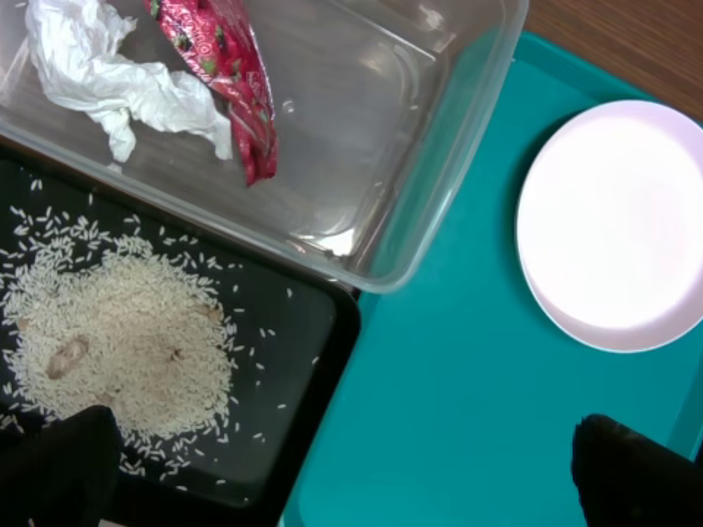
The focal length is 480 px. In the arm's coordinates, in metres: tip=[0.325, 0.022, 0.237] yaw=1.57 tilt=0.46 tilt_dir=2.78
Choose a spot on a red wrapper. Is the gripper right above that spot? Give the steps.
Red wrapper: at (205, 24)
Going straight down, the gripper lands at: (289, 302)
Error right in the picture ≈ -0.053 m
Error up in the picture ≈ 0.170 m
Picture right, in the arm's axes = (cos(yaw), sin(yaw)) = (cos(1.57), sin(1.57)) = (0.001, 1.000)
Picture up, in the arm's axes = (-sin(yaw), cos(yaw)) = (-1.000, 0.001)
Move = error right · picture right + error up · picture up = -0.053 · (0.001, 1.000) + 0.170 · (-1.000, 0.001) = (-0.170, -0.053) m
Target = tip + move = (0.325, 0.022) + (-0.170, -0.053) = (0.155, -0.031) m
Length of the move = √((-0.170)² + (-0.053)²) = 0.178 m
Lined up (within 0.02 m)? 0.178 ≥ 0.02, so no
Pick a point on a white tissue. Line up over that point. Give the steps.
White tissue: at (94, 82)
Going straight down, the gripper lands at: (289, 302)
Error right in the picture ≈ -0.112 m
Error up in the picture ≈ 0.129 m
Picture right, in the arm's axes = (cos(yaw), sin(yaw)) = (cos(1.57), sin(1.57)) = (0.001, 1.000)
Picture up, in the arm's axes = (-sin(yaw), cos(yaw)) = (-1.000, 0.001)
Move = error right · picture right + error up · picture up = -0.112 · (0.001, 1.000) + 0.129 · (-1.000, 0.001) = (-0.129, -0.112) m
Target = tip + move = (0.325, 0.022) + (-0.129, -0.112) = (0.196, -0.090) m
Length of the move = √((-0.129)² + (-0.112)²) = 0.171 m
Lined up already (within 0.02 m)? 0.171 ≥ 0.02, so no
